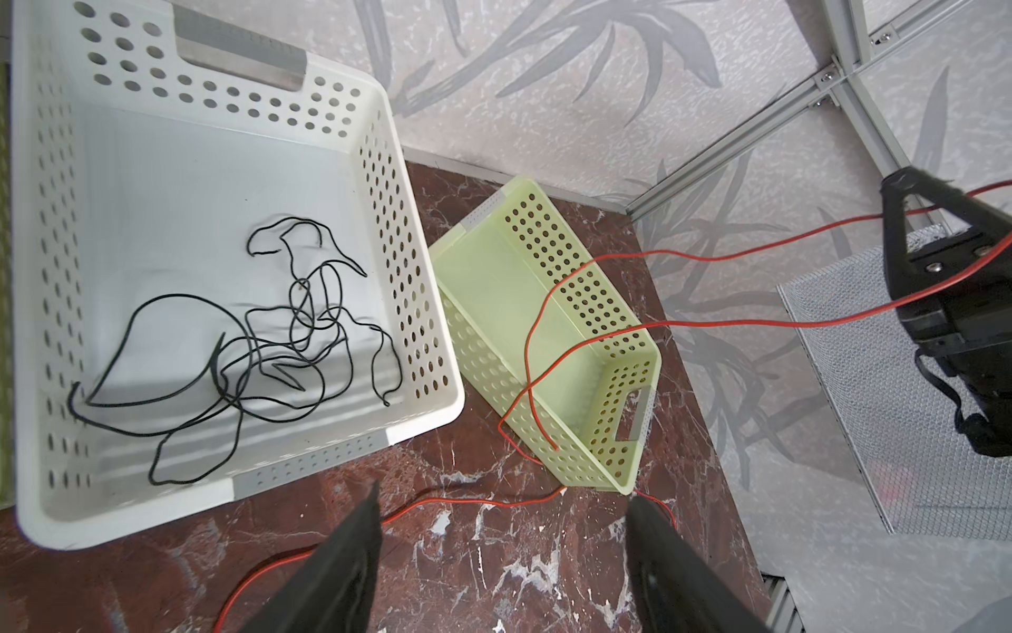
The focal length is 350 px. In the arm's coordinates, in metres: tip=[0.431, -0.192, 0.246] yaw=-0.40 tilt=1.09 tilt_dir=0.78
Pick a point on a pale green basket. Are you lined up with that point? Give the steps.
Pale green basket: at (511, 249)
Spot straight below the gripper: (310, 523)
Offset right in the picture: about 0.178 m
Offset up in the picture: about 0.304 m
Picture right, in the arm's axes = (cos(yaw), sin(yaw)) = (cos(-0.40), sin(-0.40)) = (0.921, -0.389)
Picture up, in the arm's axes = (-sin(yaw), cos(yaw)) = (0.389, 0.921)
Move = offset right * picture right + offset up * picture up = 0.178 * (0.921, -0.389) + 0.304 * (0.389, 0.921) = (0.282, 0.211) m
New position = tip + move = (0.431, -0.192) + (0.282, 0.211) = (0.713, 0.019) m
Distance to move = sqrt(0.282^2 + 0.211^2) = 0.352 m
Lined up (within 0.02 m)? 0.352 >= 0.02, so no
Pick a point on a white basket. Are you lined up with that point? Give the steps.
White basket: at (153, 172)
Spot straight below the gripper: (310, 523)
Offset right in the picture: about -0.160 m
Offset up in the picture: about 0.215 m
Picture right, in the arm's axes = (cos(yaw), sin(yaw)) = (cos(-0.40), sin(-0.40)) = (0.921, -0.389)
Picture up, in the arm's axes = (-sin(yaw), cos(yaw)) = (0.389, 0.921)
Move = offset right * picture right + offset up * picture up = -0.160 * (0.921, -0.389) + 0.215 * (0.389, 0.921) = (-0.064, 0.260) m
New position = tip + move = (0.431, -0.192) + (-0.064, 0.260) = (0.367, 0.068) m
Distance to move = sqrt((-0.064)^2 + 0.260^2) = 0.268 m
Lined up (within 0.02 m)? 0.268 >= 0.02, so no
